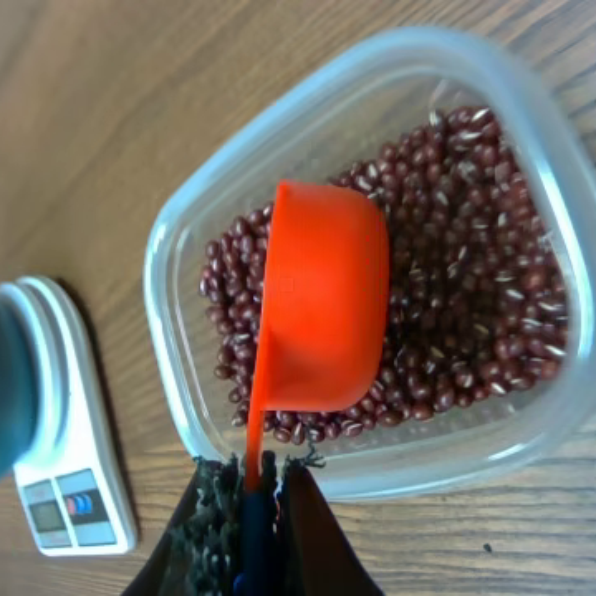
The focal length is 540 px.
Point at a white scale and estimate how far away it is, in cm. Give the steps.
Location: (68, 479)
Edges: (19, 280), (88, 553)
Apparent size = √((88 − 19)² + (553 − 280)²) = 282 px
Real size ≈ 21.0 cm
Depth = focal length × real size / apparent size = 540 × 21.0 / 282 = 40.2 cm
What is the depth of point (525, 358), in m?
0.157
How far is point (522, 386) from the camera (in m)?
0.154
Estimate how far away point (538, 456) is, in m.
0.122
